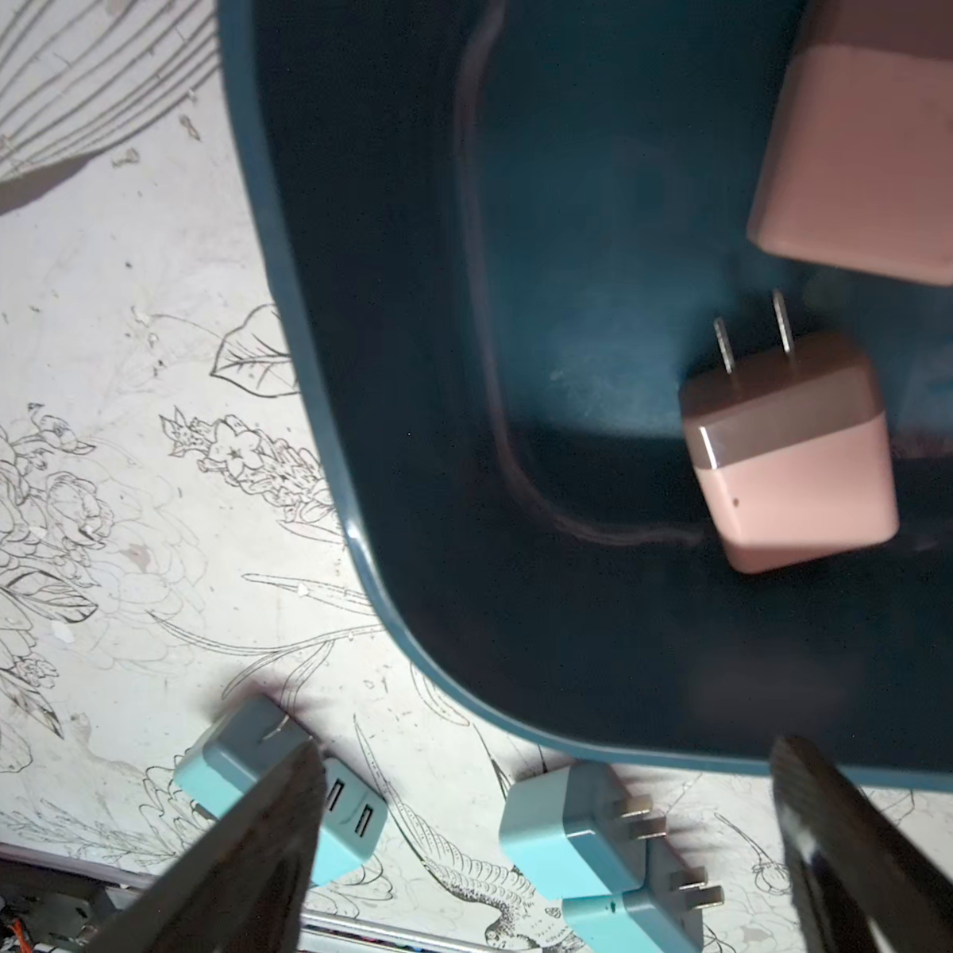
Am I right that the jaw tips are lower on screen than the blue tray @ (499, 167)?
Yes.
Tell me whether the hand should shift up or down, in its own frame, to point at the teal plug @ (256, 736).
You'd move down.
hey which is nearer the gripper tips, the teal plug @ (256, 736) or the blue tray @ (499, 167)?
It's the blue tray.
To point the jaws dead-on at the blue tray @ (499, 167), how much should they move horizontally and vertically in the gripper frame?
Shift 1.4 cm left and 9.1 cm up.
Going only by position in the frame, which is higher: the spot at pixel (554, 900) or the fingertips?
In the frame, the fingertips appear higher than the spot at pixel (554, 900).
